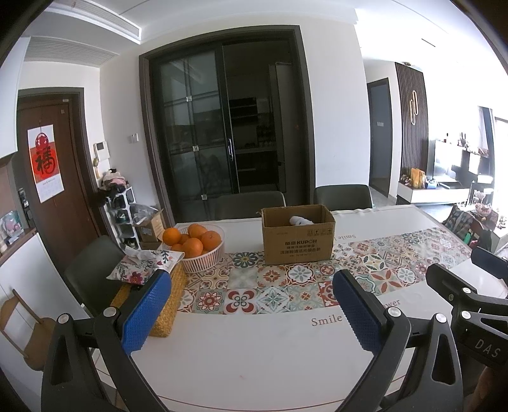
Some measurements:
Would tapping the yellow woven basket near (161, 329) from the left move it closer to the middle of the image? yes
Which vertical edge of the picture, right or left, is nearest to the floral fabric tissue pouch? left
